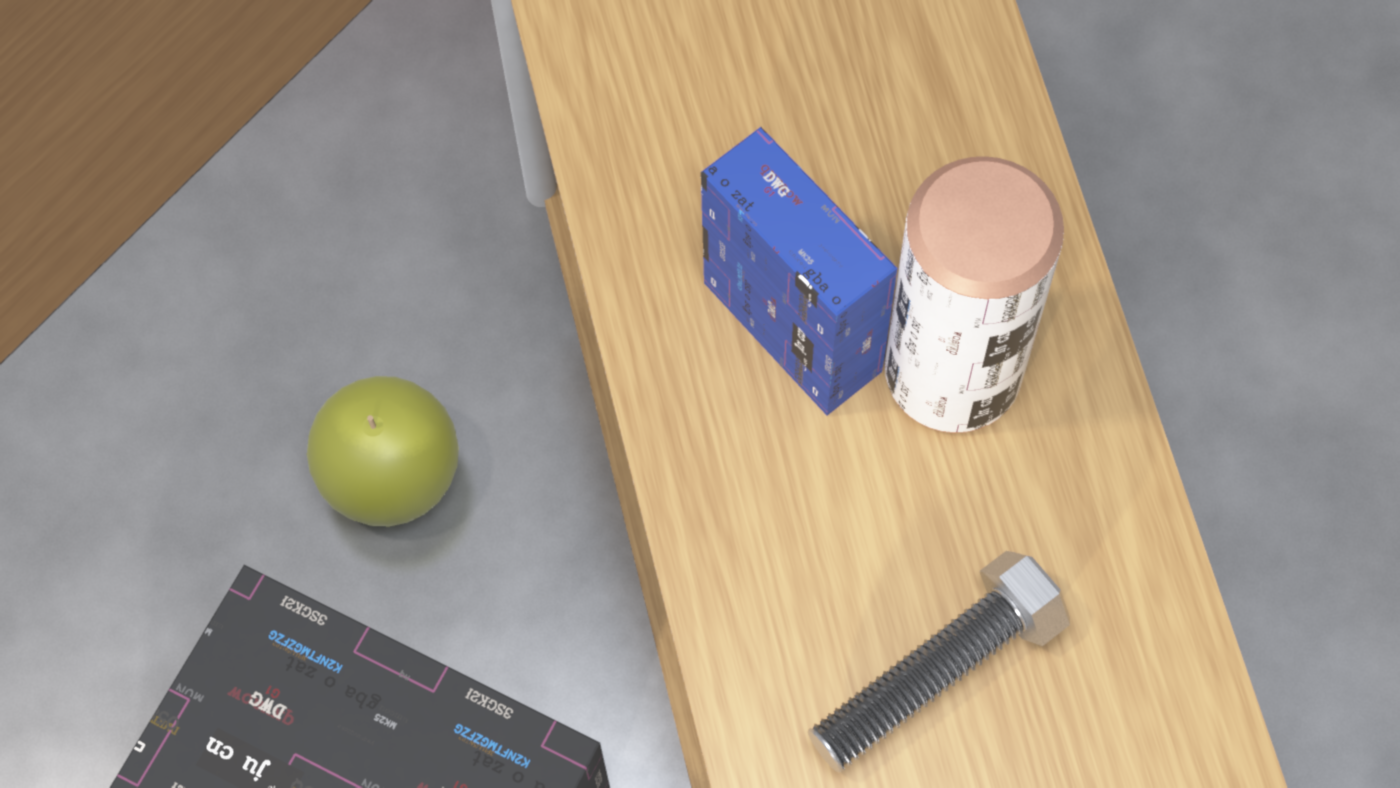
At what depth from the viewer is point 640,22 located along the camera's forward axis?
987 millimetres

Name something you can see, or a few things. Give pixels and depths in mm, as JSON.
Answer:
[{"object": "box", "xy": [795, 270], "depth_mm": 837}, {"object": "bolt", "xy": [947, 657], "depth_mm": 860}]

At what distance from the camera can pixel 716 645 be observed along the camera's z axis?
0.888 m

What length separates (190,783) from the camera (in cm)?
97.5

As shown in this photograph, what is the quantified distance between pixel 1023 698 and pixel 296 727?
30.4cm

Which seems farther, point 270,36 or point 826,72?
point 270,36

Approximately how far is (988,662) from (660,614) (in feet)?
0.792

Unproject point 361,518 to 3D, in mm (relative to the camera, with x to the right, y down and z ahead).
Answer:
(-153, 56, 1082)

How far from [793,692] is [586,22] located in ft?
0.969

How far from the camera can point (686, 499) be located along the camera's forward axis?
909 mm

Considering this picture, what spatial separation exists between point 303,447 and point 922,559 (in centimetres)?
35.9

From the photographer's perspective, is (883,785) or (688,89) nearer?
(883,785)

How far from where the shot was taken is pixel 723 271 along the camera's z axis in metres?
0.909

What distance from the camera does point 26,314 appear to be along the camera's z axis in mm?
2088

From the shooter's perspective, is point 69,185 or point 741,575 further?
point 69,185

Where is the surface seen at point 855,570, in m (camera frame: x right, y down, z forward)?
(0.058, 0.066, 0.898)

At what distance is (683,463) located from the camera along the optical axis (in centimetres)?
91.5

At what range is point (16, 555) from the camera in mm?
1113
